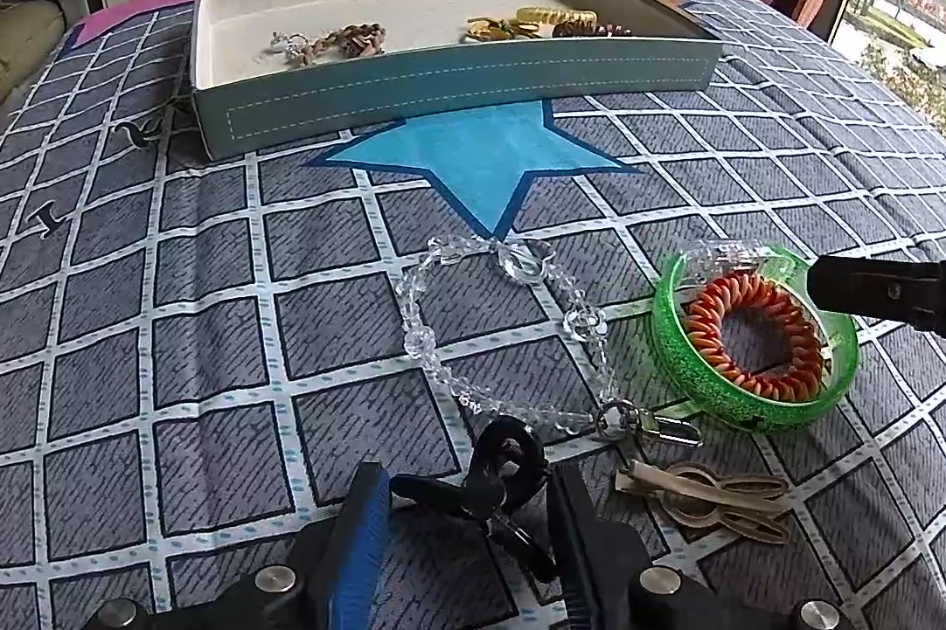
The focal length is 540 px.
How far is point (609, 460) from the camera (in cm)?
14.0
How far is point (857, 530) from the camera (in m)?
0.127
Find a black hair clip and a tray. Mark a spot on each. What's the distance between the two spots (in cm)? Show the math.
Black hair clip: pixel (509, 469), depth ≈ 13.2 cm
Tray: pixel (252, 103), depth ≈ 19.4 cm
Gap across the image ≈ 16.3 cm
Depth gap = 19.4 − 13.2 = 6.2 cm
Straight-line distance = √(gap across the image² + depth gap²) = √(16.3² + 6.2²) = 17.4 cm
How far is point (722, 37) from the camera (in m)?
0.373
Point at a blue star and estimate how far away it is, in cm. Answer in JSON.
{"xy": [480, 158], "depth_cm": 21.7}
